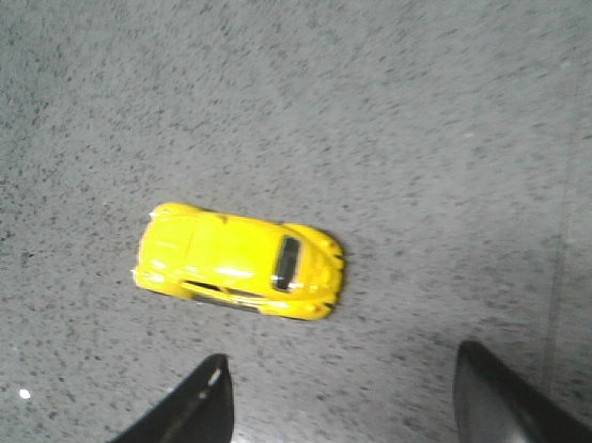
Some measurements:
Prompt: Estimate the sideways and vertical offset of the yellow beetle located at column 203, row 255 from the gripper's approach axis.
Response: left 68 mm, down 22 mm

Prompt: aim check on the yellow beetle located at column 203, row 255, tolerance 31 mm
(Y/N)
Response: N

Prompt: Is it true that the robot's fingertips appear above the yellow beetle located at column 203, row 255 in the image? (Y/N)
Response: N

